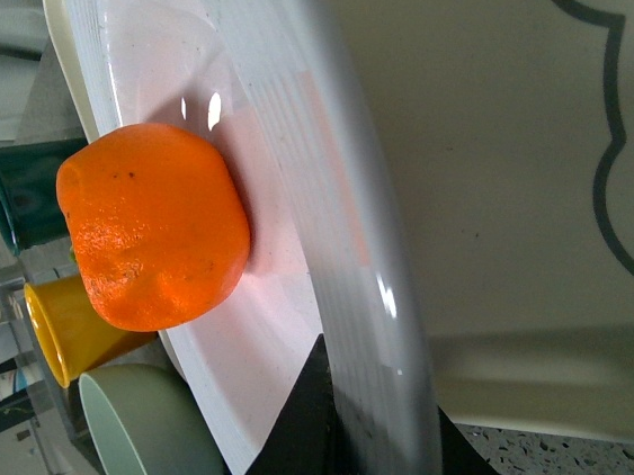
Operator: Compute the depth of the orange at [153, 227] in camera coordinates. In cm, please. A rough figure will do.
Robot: 13cm
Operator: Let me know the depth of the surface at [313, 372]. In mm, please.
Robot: 84mm
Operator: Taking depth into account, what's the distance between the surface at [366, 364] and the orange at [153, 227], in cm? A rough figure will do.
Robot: 9cm
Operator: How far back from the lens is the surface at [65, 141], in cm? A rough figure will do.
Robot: 31cm
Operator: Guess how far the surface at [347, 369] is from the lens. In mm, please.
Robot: 72mm
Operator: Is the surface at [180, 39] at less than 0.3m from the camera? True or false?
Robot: True
